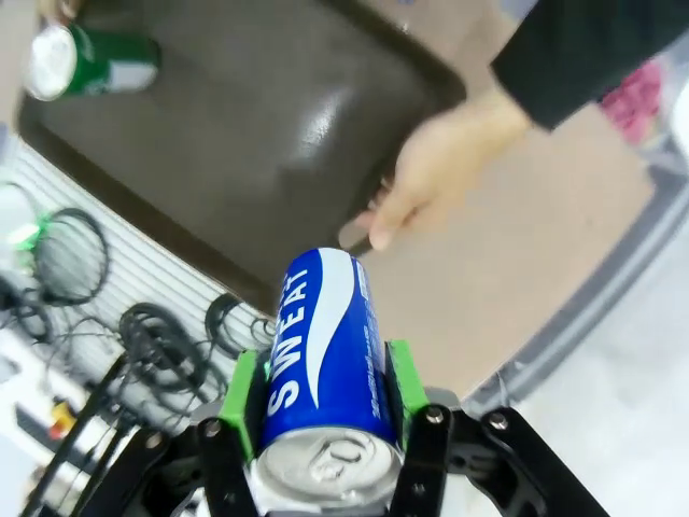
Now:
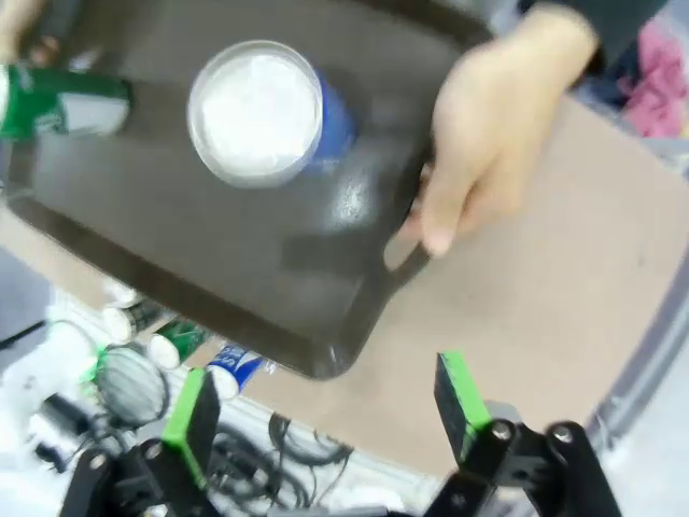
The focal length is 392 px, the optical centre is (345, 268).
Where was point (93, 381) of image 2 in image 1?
[30, 251]
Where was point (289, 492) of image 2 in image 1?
[211, 386]
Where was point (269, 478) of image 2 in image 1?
[195, 370]
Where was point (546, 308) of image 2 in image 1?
[501, 239]
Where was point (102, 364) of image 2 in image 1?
[44, 233]
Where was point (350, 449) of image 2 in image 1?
hidden
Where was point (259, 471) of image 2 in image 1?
[187, 361]
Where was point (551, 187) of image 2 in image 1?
[530, 137]
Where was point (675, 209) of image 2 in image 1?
[627, 190]
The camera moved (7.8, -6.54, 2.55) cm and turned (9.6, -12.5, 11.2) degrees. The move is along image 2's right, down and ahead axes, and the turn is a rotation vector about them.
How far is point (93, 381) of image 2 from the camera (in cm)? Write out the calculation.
Match in image 1: (30, 251)
Lens distortion: too large to triangulate
Estimated depth ~ 80.3 cm
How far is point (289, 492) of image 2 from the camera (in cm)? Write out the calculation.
Match in image 1: (211, 386)
Lens distortion: too large to triangulate
Estimated depth ~ 81.2 cm
